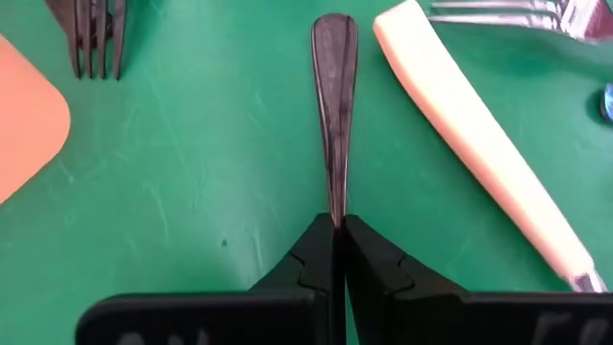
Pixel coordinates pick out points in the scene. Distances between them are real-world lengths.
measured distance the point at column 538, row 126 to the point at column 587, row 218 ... 1.4 inches
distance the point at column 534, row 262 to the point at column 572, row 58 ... 3.2 inches
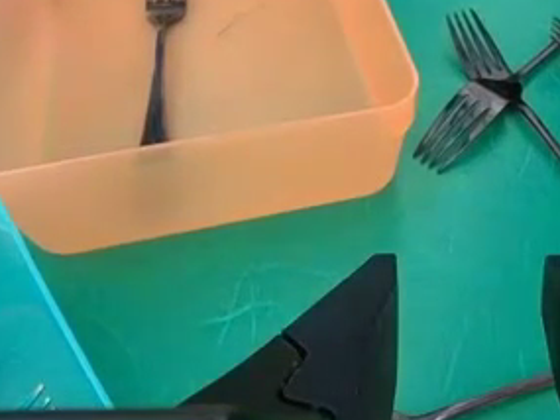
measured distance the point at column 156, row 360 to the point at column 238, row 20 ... 8.6 inches
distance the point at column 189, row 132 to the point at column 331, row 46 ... 3.9 inches
